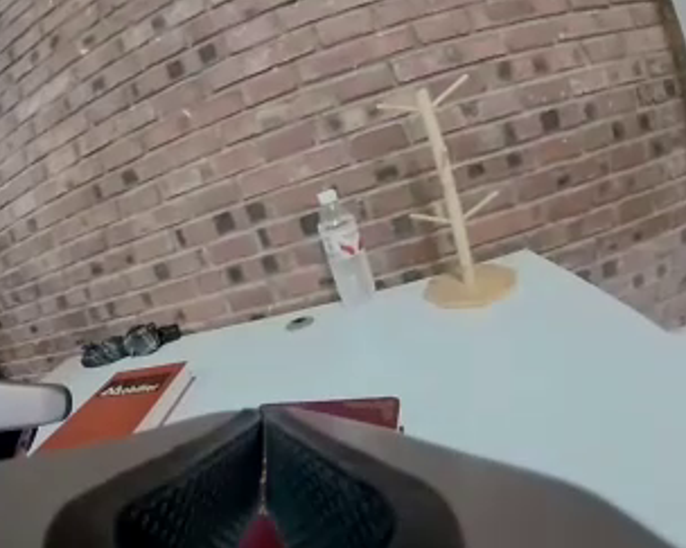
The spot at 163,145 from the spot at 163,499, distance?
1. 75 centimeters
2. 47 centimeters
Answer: 1
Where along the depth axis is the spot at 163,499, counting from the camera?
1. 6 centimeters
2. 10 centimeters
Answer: 1
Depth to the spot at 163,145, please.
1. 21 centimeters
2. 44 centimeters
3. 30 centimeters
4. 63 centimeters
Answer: 4
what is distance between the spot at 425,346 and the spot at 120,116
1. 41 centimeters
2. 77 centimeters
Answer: 2
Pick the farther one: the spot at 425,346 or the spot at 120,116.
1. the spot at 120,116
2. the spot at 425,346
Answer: 1
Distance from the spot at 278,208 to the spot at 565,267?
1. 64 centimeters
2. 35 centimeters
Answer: 1
